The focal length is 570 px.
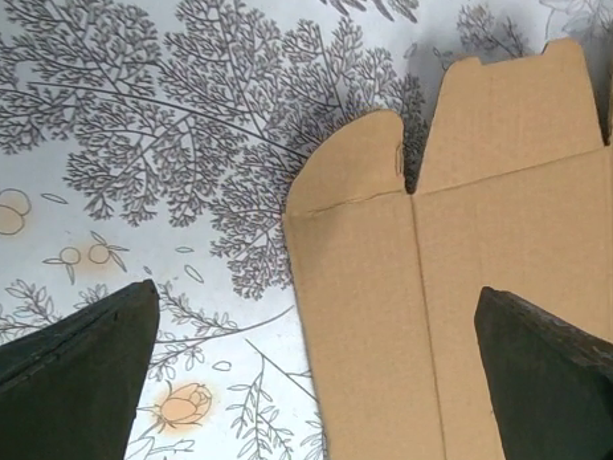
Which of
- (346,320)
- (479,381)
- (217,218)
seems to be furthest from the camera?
(479,381)

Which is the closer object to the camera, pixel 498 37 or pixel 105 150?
pixel 105 150

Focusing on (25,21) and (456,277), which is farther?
(456,277)

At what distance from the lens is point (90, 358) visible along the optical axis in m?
0.11

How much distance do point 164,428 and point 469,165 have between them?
15.6 cm

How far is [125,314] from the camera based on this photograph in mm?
127

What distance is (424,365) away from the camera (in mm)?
244

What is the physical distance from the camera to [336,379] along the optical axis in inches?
9.31

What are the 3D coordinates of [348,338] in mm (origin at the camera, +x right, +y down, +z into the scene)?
(18, 44, 232)

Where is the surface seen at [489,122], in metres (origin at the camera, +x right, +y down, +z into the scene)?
(0.072, -0.042, 0.221)

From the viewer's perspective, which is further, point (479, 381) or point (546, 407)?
point (479, 381)

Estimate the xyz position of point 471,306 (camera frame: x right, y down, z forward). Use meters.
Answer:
(0.072, 0.033, 0.243)

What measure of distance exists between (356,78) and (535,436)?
14.4 cm

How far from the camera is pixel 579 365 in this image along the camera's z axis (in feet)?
0.30

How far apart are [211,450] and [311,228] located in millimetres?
96

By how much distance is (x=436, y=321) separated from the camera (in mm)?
239

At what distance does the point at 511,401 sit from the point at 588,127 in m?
0.16

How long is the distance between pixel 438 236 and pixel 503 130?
4.9 centimetres

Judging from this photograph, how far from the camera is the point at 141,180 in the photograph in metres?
0.19

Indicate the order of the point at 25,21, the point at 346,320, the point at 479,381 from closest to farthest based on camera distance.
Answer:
the point at 25,21 → the point at 346,320 → the point at 479,381

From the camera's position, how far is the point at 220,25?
191 mm

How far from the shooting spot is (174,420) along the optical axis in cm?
21.7

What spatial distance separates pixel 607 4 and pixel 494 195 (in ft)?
0.34
